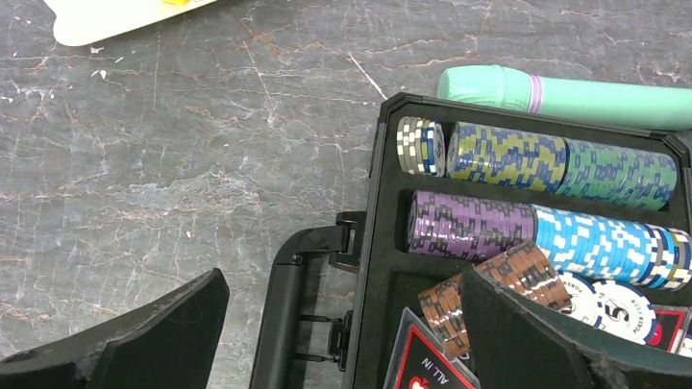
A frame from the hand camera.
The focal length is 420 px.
Assuming x increases rightward, does the mint-green tube have a larger x-coordinate than the image's centre pixel?
Yes.

Where would you grab the mint-green tube, its right or left side, to pull it out toward the nearest side edge of the image?
Right.

